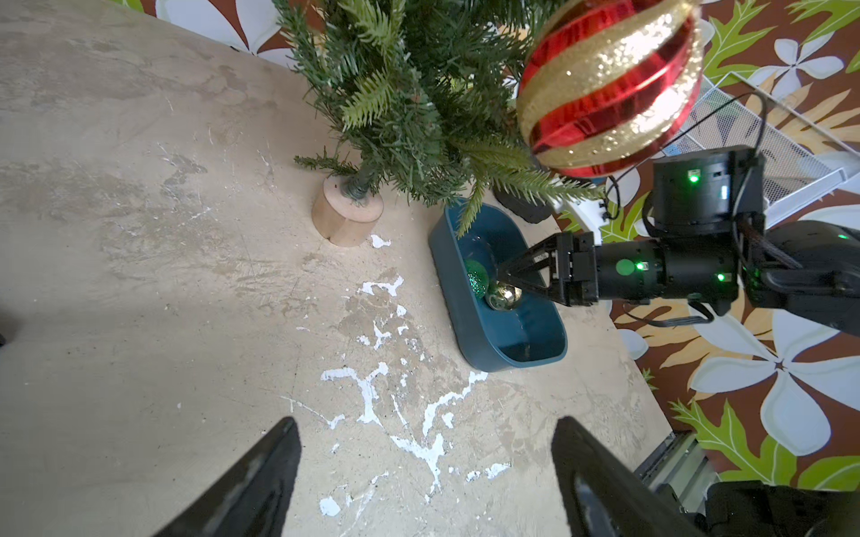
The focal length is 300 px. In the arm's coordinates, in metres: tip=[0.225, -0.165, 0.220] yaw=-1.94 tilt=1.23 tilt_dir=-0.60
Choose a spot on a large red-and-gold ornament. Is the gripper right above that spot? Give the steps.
Large red-and-gold ornament: at (607, 94)
Spot straight below the gripper: (282, 494)
Error right in the picture ≈ 0.030 m
Error up in the picture ≈ 0.102 m
Picture right, in the arm's axes = (cos(yaw), sin(yaw)) = (cos(-1.94), sin(-1.94)) = (-0.361, -0.933)
Picture up, in the arm's axes = (-sin(yaw), cos(yaw)) = (0.933, -0.361)
Move = error right · picture right + error up · picture up = 0.030 · (-0.361, -0.933) + 0.102 · (0.933, -0.361) = (0.084, -0.065) m
Goal = tip + move = (0.225, -0.165) + (0.084, -0.065) = (0.309, -0.230) m
Length of the move = √(0.084² + (-0.065)²) = 0.106 m
Lined up (within 0.02 m)? 0.106 ≥ 0.02, so no
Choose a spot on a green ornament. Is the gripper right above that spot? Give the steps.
Green ornament: at (479, 278)
Spot straight below the gripper: (282, 494)
Error right in the picture ≈ 0.206 m
Error up in the picture ≈ 0.259 m
Picture right, in the arm's axes = (cos(yaw), sin(yaw)) = (cos(-1.94), sin(-1.94)) = (-0.361, -0.933)
Picture up, in the arm's axes = (-sin(yaw), cos(yaw)) = (0.933, -0.361)
Move = error right · picture right + error up · picture up = 0.206 · (-0.361, -0.933) + 0.259 · (0.933, -0.361) = (0.167, -0.286) m
Goal = tip + move = (0.225, -0.165) + (0.167, -0.286) = (0.392, -0.451) m
Length of the move = √(0.167² + (-0.286)²) = 0.331 m
Lined up (within 0.02 m)? 0.331 ≥ 0.02, so no
